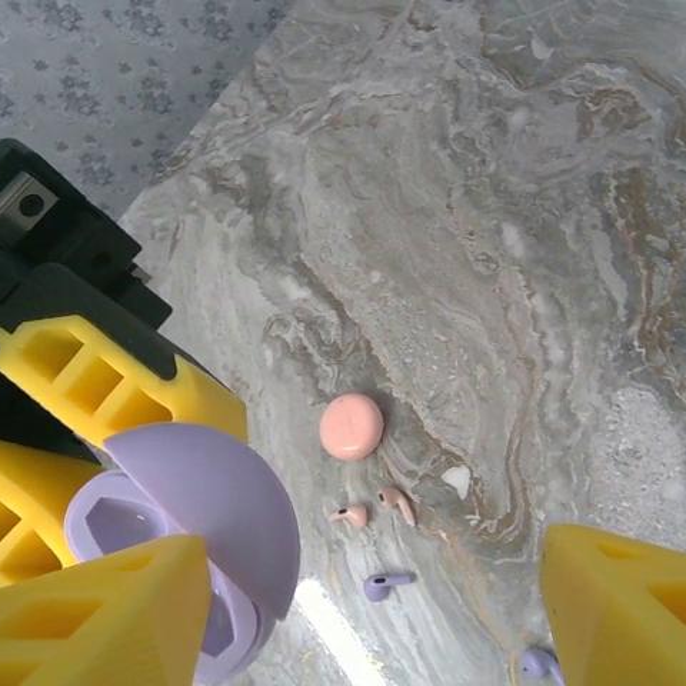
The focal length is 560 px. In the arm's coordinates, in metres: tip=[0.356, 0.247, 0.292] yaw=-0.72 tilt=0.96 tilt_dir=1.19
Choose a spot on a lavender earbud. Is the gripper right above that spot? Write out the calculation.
Lavender earbud: pixel (376, 586)
Going straight down, the gripper lands at: (581, 587)
Offset right in the image ≈ -0.125 m
Offset up in the image ≈ 0.005 m
Image right, in the arm's axes = (cos(yaw), sin(yaw)) = (cos(-0.72), sin(-0.72)) = (0.752, -0.659)
Image up, in the arm's axes = (-sin(yaw), cos(yaw)) = (0.659, 0.752)
Move = offset right × image right + offset up × image up = -0.125 × (0.752, -0.659) + 0.005 × (0.659, 0.752) = (-0.091, 0.086) m
New position = tip + move = (0.356, 0.247) + (-0.091, 0.086) = (0.265, 0.333) m
Length of the move = √((-0.091)² + 0.086²) = 0.125 m
Lined up (within 0.02 m)? 0.125 ≥ 0.02, so no
